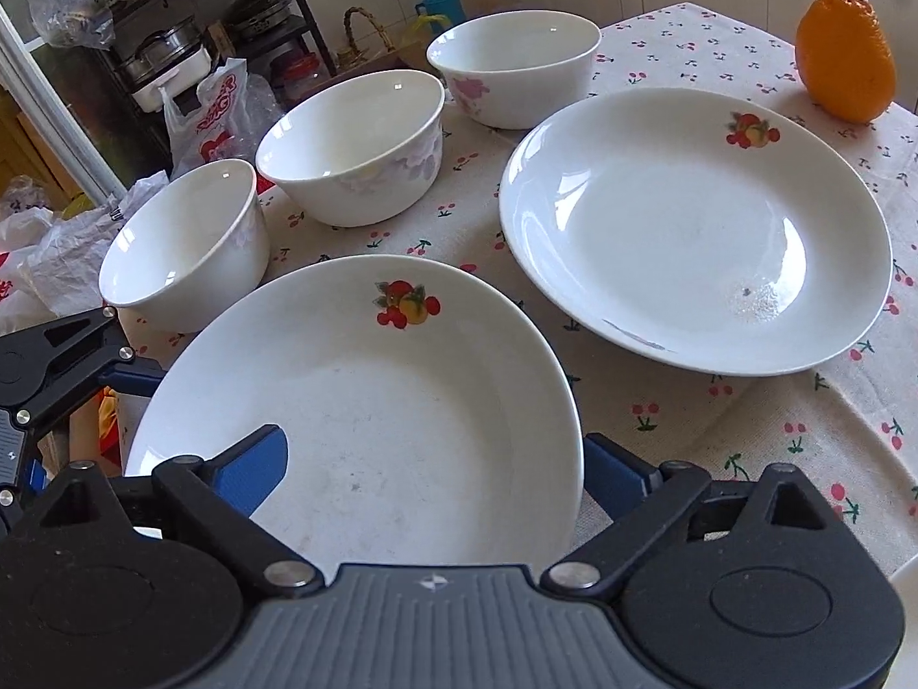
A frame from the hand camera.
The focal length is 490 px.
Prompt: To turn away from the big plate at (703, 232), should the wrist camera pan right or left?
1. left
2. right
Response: 1.

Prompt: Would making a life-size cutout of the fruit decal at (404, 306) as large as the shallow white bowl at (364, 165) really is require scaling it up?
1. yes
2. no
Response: 1.

